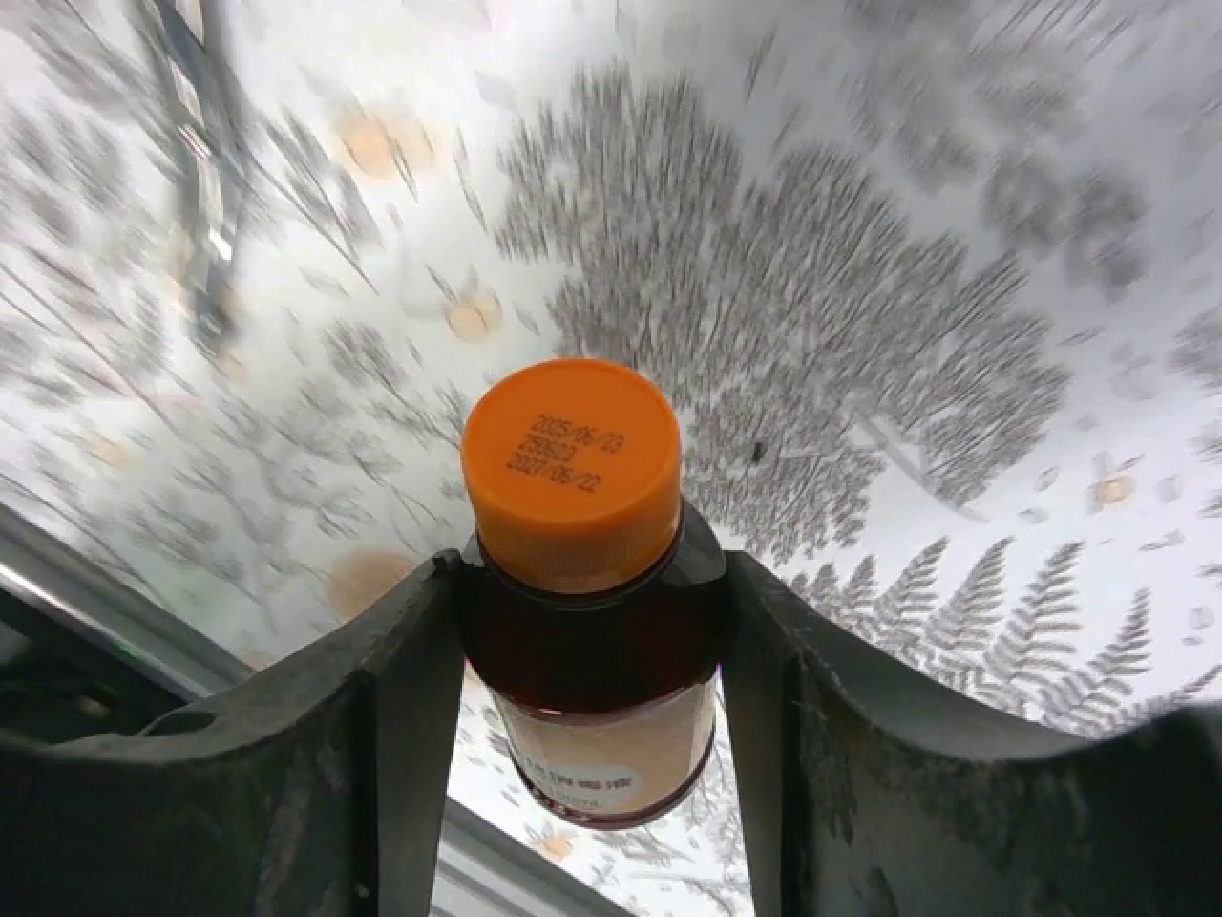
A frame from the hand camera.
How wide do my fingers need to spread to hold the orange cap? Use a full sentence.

For the orange cap, the width is 2.8 cm.

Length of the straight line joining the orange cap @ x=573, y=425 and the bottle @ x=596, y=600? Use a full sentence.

Measured point to point, the orange cap @ x=573, y=425 and the bottle @ x=596, y=600 are 2.5 cm apart.

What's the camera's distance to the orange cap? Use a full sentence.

In camera coordinates, the orange cap has a depth of 11.1 cm.

